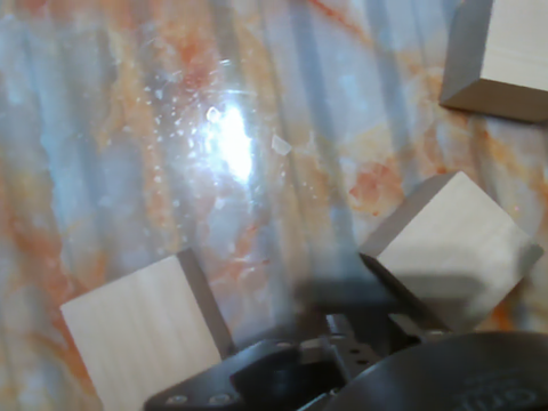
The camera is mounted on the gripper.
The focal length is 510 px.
- For this image, determine the depth of pixel (270, 33). Answer in centimetres.
= 30.5
- Pixel (533, 208) is how far from the camera in centimetres?
= 31.0
- How far apart are pixel (270, 33) and pixel (427, 86) in real space, point to point in centimetres?
= 9.9
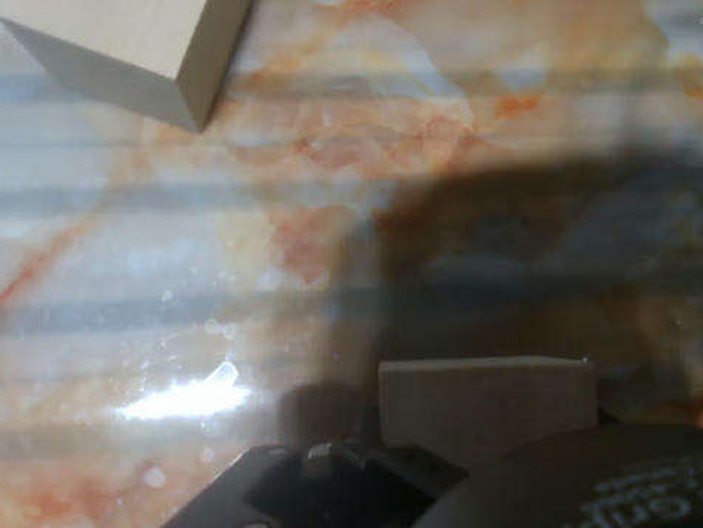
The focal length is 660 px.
- For this image, determine the depth of pixel (271, 241). Answer in centimetres.
= 26.7
- Pixel (66, 486) is how far from the camera in centimetres?
= 24.8
- How far apart are pixel (188, 336) and pixel (648, 189) in real space, point to point in centimetres?
= 20.3
